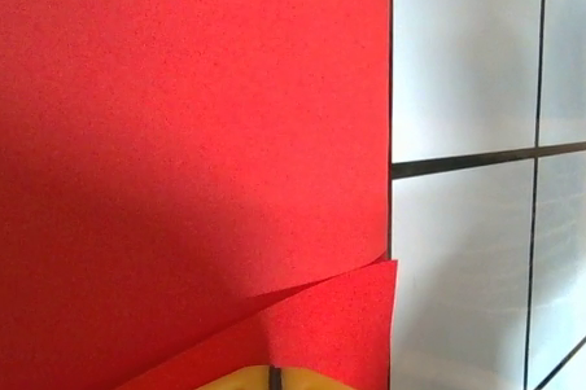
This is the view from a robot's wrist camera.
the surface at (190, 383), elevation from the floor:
0.000 m.
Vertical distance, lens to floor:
0.068 m.
